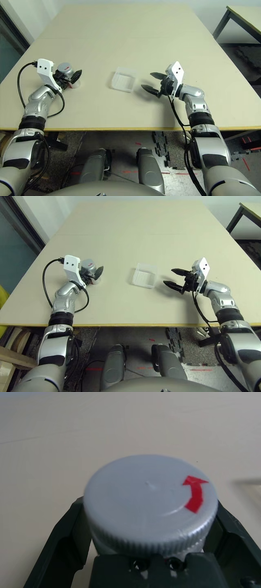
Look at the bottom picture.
Operator: Is point <48, 527> nearer to the camera than point <233, 531>, or the other way round? Tell me briefly.
Robot: It looks like point <233, 531> is nearer.
Operator: Can you tell how far point <103, 558> is from the camera (centimeters)? Tell me briefly.
Robot: Roughly 6.5 cm from the viewpoint.
Operator: What's the range from the camera to point <44, 486> (centimeters)? Tell me briefly.
Robot: About 22.8 cm from the camera.
Operator: Estimate how far from the lens point <57, 542> is. (in centimeters) Tell me briefly.
Robot: 7.6 cm from the camera.
